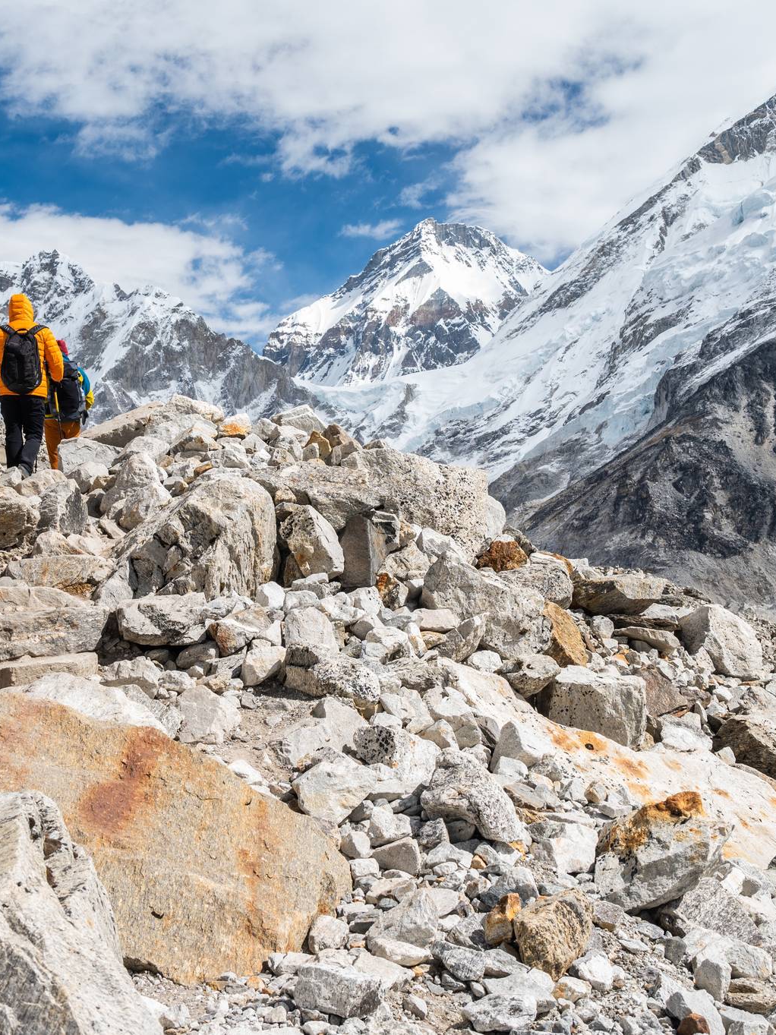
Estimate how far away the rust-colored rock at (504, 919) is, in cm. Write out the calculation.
Endpoints: (509, 892), (494, 945)
True span ≈ 26.9 cm
Span in the image = √((509 − 494)² + (945 − 892)²) = 55 px
Focal length ≈ 970 px
Depth = focal length × true span ÷ span in the image = 970 × 26.9 ÷ 55 = 474.4 cm
